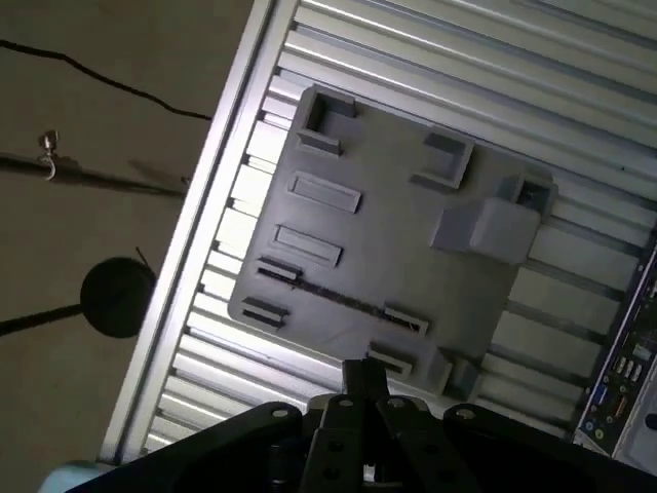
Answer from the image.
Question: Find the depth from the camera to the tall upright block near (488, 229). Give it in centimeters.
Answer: approx. 19.7 cm

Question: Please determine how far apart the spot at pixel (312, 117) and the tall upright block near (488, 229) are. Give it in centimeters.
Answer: approx. 17.1 cm

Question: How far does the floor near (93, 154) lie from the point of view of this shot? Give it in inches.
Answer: approx. 46.4 in

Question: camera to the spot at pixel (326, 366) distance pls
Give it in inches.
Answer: approx. 13.8 in

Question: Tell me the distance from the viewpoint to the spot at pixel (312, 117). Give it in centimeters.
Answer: approx. 31.0 cm

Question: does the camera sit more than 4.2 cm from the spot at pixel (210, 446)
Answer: yes

